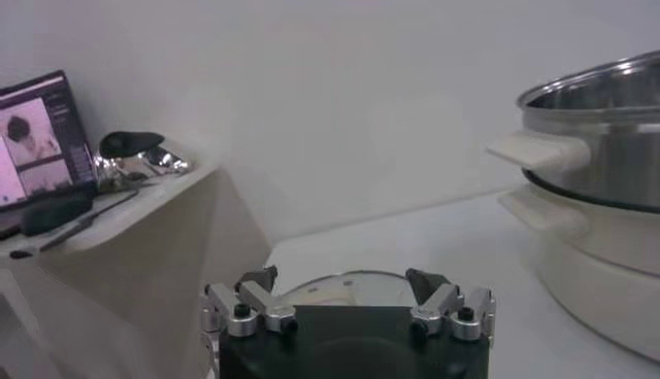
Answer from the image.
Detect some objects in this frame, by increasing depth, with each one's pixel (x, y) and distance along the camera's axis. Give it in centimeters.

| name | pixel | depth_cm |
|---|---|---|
| white electric steamer pot | [588, 145] | 24.8 |
| shiny silver object | [614, 107] | 38.5 |
| shiny silver object | [155, 164] | 66.0 |
| laptop | [44, 150] | 72.6 |

